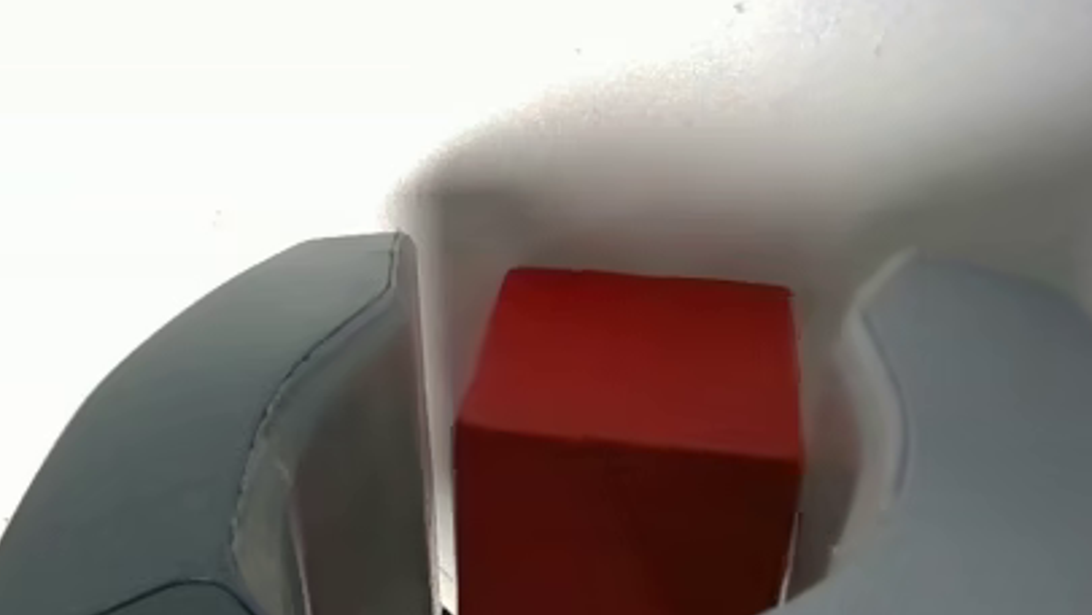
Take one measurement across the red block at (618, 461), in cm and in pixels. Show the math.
Actual size ≈ 3.9 cm
Edge pixels: (454, 461), (802, 461)
Size in the image = 802 - 454 = 348 px
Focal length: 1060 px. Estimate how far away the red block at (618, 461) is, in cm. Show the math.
Depth = focal length · actual size / size in the image = 1060 · 3.9 / 348 = 11.9 cm
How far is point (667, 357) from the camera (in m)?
0.13
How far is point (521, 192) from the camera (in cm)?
15.1
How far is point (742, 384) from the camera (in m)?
0.13
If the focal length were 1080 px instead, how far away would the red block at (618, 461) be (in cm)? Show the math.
Depth = focal length · actual size / size in the image = 1080 · 3.9 / 348 = 12.1 cm
